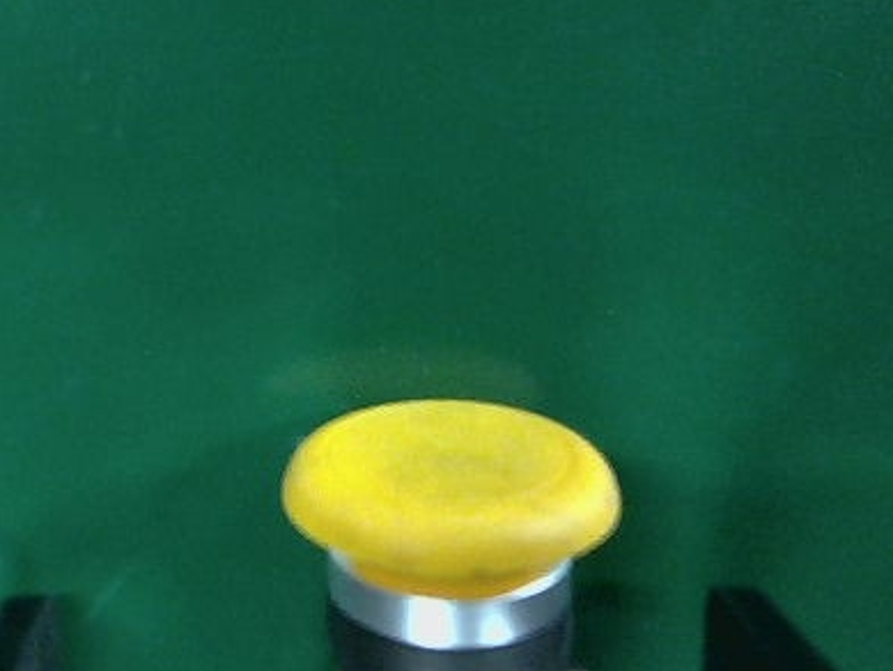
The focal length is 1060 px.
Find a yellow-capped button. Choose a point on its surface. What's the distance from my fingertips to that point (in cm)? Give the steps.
Where the fingertips would meet: pixel (377, 624), depth ~ 16.0 cm
Yellow-capped button: pixel (446, 497), depth ~ 12.1 cm
Forward = object depth - fingertip depth = 12.1 - 16.0 = -3.9 cm
Right of the fingertips ~ 0.5 cm
Down from the fingertips ~ -2.9 cm
Distance = sqrt(forward**2 + right**2 + down**2) = sqrt((-3.9)**2 + 0.5**2 + (-2.9)**2) = 4.9 cm
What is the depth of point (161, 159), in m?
0.132
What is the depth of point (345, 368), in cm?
13.6
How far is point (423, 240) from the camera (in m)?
0.134
